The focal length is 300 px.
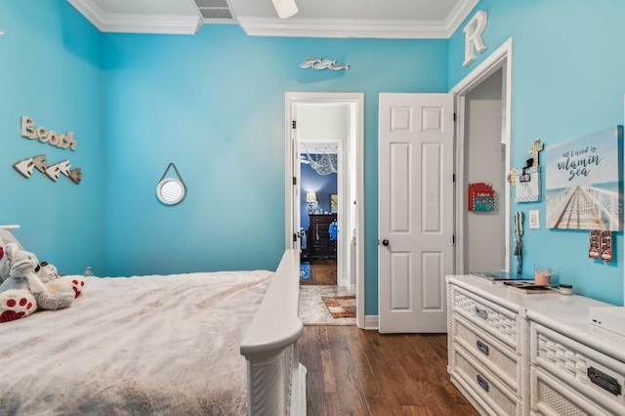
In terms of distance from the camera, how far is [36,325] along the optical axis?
42.7 inches

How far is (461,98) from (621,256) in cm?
200

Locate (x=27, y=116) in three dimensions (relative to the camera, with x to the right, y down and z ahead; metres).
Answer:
(-1.94, -0.62, 2.07)

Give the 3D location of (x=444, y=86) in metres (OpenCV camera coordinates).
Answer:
(1.30, -1.19, 2.97)

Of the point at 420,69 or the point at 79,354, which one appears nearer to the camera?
the point at 79,354

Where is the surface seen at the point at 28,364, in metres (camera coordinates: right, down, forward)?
(-0.75, 0.42, 0.80)

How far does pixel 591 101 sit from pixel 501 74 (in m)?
1.68

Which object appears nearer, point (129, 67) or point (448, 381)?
point (448, 381)

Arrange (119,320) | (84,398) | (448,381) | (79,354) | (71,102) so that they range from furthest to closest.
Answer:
(71,102), (448,381), (119,320), (79,354), (84,398)

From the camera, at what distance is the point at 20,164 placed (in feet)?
6.64

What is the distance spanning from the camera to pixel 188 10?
8.87 ft

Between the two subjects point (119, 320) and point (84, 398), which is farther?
point (119, 320)

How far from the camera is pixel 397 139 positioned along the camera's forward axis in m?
2.84

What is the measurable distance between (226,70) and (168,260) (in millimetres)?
1878

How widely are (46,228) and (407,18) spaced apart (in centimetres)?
350

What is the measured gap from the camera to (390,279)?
285 centimetres

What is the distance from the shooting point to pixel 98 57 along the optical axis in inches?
110

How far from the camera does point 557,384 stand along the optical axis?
1.18 meters

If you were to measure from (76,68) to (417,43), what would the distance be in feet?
10.0

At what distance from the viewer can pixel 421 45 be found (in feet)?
9.68

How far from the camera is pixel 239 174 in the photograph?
290cm

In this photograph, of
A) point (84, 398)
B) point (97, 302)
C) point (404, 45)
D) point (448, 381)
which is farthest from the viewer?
point (404, 45)

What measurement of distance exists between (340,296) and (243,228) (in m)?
1.87
